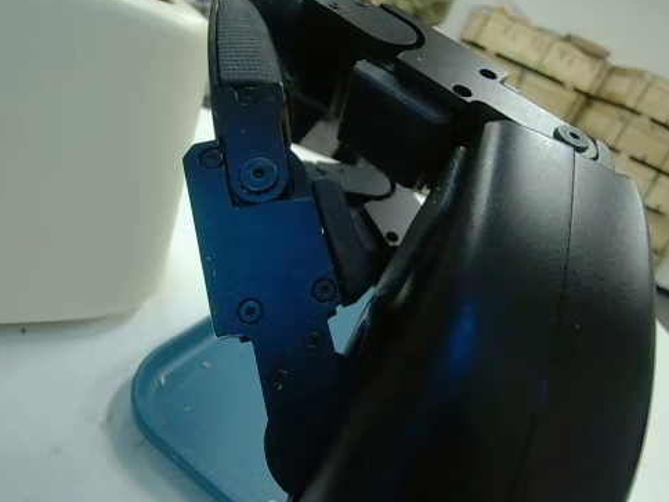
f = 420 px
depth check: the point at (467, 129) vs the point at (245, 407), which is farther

point at (245, 407)

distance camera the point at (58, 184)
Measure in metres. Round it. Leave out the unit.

0.19

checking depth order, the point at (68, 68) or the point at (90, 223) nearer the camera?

point at (68, 68)

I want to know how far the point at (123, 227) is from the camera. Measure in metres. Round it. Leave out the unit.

0.22

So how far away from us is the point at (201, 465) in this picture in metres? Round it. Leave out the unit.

0.20

